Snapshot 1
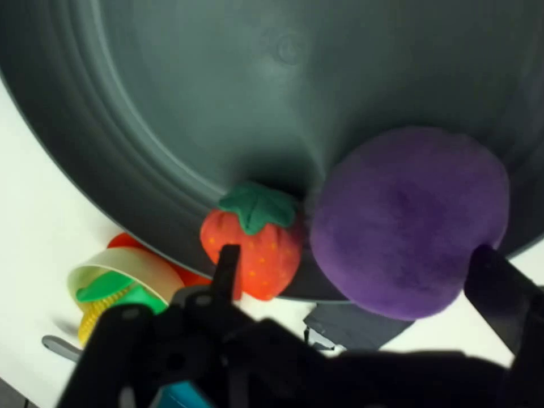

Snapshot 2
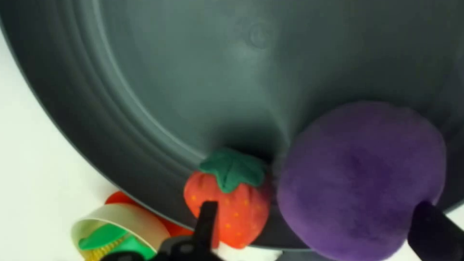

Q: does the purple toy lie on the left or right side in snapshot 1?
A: right
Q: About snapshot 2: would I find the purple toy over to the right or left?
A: right
